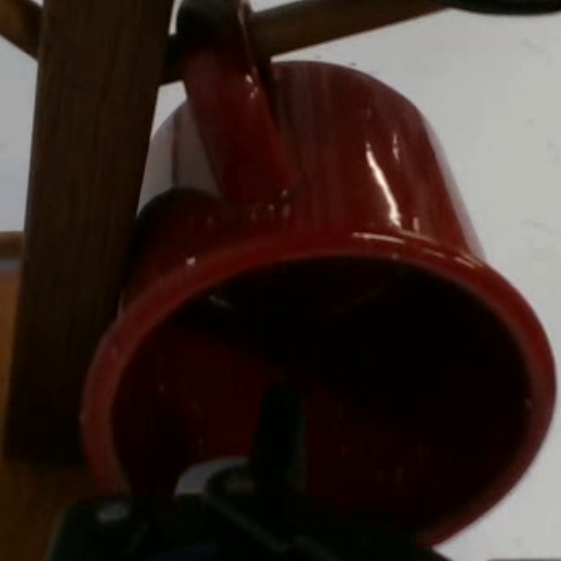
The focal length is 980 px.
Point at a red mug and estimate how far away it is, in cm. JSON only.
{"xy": [308, 256], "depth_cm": 18.2}
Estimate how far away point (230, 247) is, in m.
0.181
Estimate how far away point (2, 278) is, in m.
0.307
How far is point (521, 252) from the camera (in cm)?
42.0
